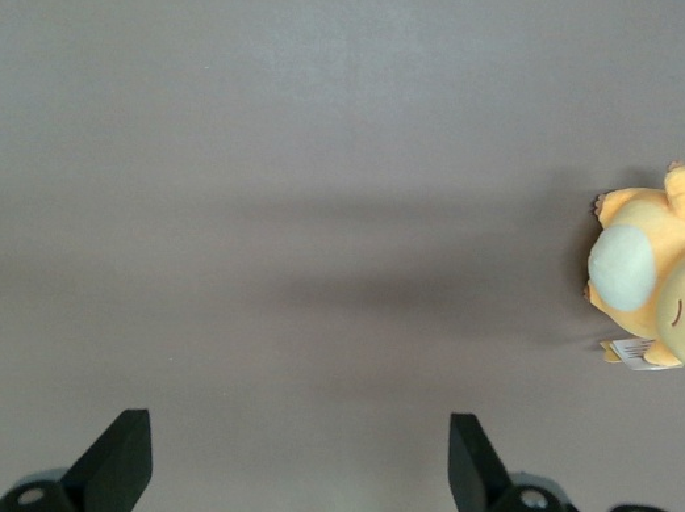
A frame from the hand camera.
How far does the camera sit from point (418, 411), in cm? Leave out the unit.

64.4

Point (117, 294) further away than point (475, 471)? Write 1 for yes and 0 for no.

1

How far does point (142, 460) lie from the point of view of this shot, in cm? Leave out the unit.

14.0

Depth estimate for point (116, 297), please. Answer in cm. Leave out the unit.

60.5

Roughly how far is point (475, 471) from point (142, 460) in the actual scene, in cm? Leave out the unit.

8.5

How far is point (199, 278) away from point (418, 411), in cm? Leave out the unit.

30.8

